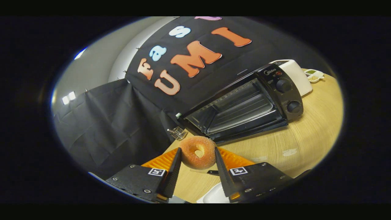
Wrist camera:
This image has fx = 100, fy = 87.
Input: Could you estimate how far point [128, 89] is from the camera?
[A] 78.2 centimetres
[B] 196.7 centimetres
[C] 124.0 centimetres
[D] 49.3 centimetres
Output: [C] 124.0 centimetres
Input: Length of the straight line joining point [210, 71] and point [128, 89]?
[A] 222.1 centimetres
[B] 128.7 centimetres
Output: [B] 128.7 centimetres
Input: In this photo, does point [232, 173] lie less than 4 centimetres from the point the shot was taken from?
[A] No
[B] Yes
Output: [A] No
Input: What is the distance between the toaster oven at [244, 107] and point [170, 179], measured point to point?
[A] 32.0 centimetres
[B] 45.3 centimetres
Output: [A] 32.0 centimetres
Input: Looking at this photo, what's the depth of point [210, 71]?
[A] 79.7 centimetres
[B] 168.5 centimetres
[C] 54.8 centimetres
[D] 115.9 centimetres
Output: [A] 79.7 centimetres
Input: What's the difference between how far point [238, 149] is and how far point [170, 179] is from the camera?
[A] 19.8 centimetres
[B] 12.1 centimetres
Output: [A] 19.8 centimetres
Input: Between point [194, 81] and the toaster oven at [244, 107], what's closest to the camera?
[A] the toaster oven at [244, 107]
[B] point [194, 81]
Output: [A] the toaster oven at [244, 107]
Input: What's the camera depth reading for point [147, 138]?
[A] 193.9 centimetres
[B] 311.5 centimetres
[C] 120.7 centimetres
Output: [C] 120.7 centimetres
